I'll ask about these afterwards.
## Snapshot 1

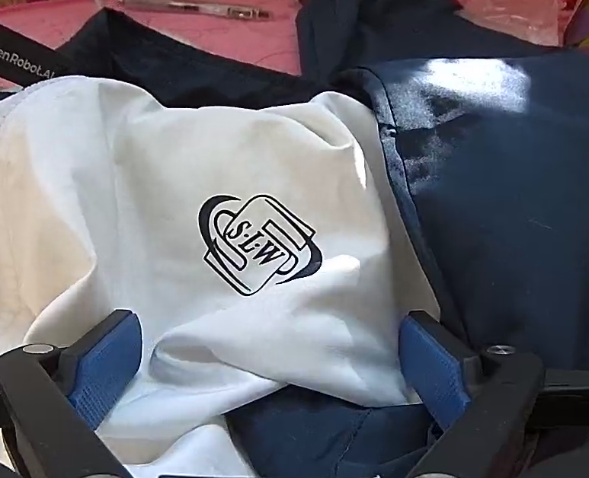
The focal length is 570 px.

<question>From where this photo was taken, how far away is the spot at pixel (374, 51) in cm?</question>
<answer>It's about 32.9 centimetres away.</answer>
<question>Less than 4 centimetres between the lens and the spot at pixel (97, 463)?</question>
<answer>no</answer>
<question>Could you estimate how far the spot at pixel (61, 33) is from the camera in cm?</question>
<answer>Its depth is about 39.6 centimetres.</answer>
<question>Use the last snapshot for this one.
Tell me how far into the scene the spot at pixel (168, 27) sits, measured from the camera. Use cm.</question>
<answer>39.2 centimetres, roughly.</answer>
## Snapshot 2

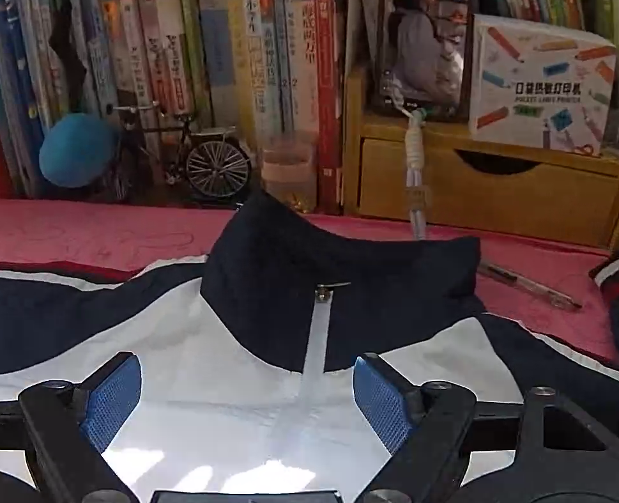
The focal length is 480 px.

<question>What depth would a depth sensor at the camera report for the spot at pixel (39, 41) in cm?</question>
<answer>36.0 centimetres or so.</answer>
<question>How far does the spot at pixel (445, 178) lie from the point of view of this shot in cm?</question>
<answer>Depth: 37.2 centimetres.</answer>
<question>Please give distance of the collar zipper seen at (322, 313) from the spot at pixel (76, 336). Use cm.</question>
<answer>approx 16.5 centimetres</answer>
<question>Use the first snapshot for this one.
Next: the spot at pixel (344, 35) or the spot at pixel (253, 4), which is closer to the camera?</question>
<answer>The spot at pixel (344, 35), by the look of it.</answer>
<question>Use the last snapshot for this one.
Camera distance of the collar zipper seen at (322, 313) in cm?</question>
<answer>Approximately 31.5 centimetres.</answer>
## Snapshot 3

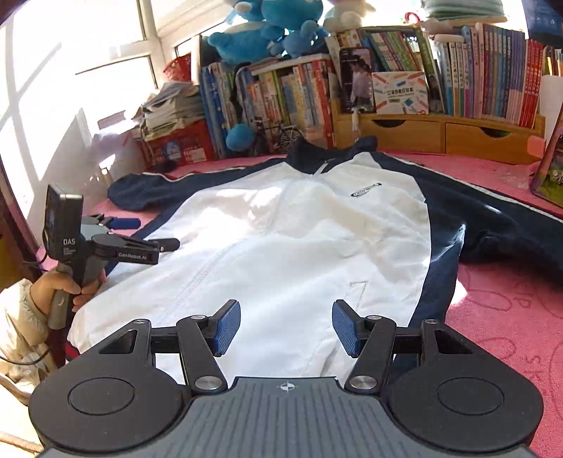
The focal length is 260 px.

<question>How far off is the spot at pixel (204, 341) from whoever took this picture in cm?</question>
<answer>The camera is 7.6 centimetres from the spot at pixel (204, 341).</answer>
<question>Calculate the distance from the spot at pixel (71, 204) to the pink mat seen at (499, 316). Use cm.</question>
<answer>About 42.0 centimetres.</answer>
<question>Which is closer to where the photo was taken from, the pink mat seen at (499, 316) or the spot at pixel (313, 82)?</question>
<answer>The closer one is the pink mat seen at (499, 316).</answer>
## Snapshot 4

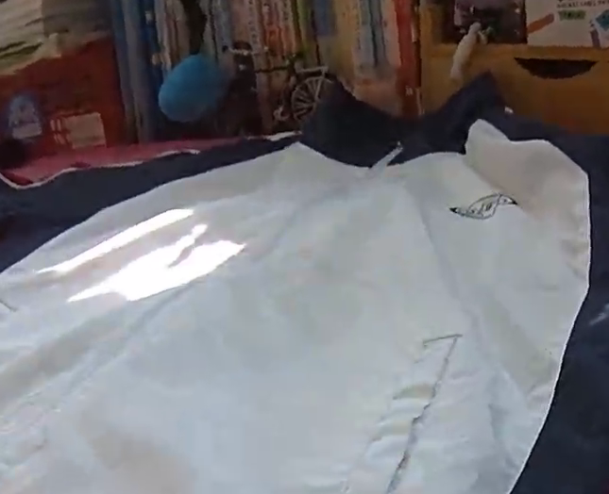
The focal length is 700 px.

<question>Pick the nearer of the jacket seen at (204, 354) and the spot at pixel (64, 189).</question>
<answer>Closer: the jacket seen at (204, 354)</answer>
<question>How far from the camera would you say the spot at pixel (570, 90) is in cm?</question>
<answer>The spot at pixel (570, 90) sits about 60.8 centimetres away.</answer>
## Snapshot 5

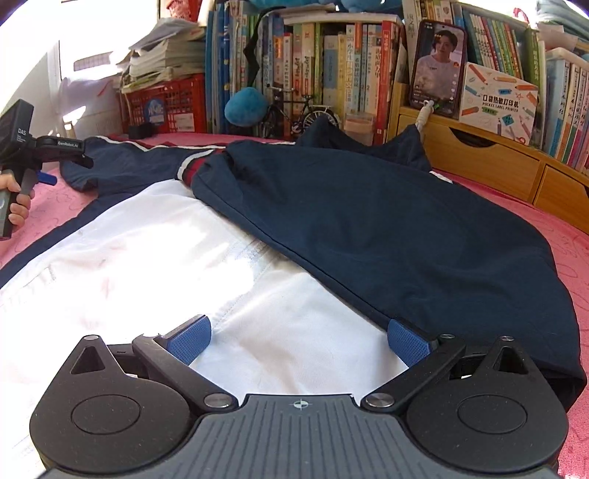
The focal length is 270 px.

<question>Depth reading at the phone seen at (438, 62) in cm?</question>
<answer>Its depth is about 30.7 centimetres.</answer>
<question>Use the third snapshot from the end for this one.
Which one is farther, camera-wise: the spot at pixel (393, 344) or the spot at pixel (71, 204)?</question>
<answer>That would be the spot at pixel (71, 204).</answer>
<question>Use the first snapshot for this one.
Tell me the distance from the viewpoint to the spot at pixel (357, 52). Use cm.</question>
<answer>The depth is 32.7 centimetres.</answer>
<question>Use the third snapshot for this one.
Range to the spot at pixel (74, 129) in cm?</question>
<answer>It's 59.8 centimetres away.</answer>
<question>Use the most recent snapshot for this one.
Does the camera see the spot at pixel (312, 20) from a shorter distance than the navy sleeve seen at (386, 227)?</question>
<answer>no</answer>
